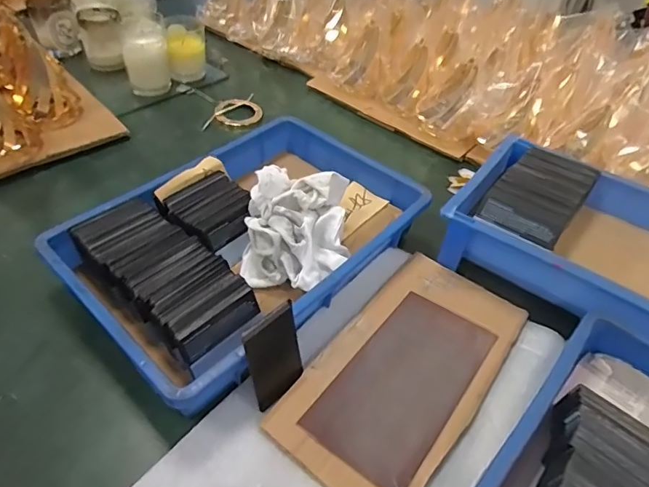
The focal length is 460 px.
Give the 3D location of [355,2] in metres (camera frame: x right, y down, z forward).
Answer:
(0.055, -0.437, 0.823)

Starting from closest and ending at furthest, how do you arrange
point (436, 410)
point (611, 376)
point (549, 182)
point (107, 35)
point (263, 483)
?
1. point (263, 483)
2. point (436, 410)
3. point (611, 376)
4. point (549, 182)
5. point (107, 35)

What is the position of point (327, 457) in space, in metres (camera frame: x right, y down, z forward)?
(0.001, 0.174, 0.381)

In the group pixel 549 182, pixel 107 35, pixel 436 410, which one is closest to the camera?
pixel 436 410

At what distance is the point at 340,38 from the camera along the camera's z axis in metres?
0.847

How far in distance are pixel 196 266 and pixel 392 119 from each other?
1.502 ft

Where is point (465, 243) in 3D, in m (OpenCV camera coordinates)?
(0.154, -0.001, 0.518)

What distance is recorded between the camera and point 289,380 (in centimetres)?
41.7

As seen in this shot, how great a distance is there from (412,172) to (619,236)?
27.1 centimetres

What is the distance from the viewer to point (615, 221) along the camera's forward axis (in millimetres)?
586

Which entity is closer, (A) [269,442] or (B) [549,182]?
(A) [269,442]

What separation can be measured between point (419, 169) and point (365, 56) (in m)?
0.226

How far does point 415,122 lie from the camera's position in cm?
75.7

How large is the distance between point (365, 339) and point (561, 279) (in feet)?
0.694

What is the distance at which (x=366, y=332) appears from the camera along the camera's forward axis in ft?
1.534

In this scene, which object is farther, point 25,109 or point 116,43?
point 116,43

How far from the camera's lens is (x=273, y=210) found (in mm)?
469

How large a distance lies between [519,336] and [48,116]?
665mm

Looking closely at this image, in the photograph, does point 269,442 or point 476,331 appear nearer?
point 269,442

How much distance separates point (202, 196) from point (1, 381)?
0.259 m

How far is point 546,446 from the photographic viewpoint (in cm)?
40.9

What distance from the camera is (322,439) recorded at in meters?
0.389

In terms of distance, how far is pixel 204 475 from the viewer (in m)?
0.362
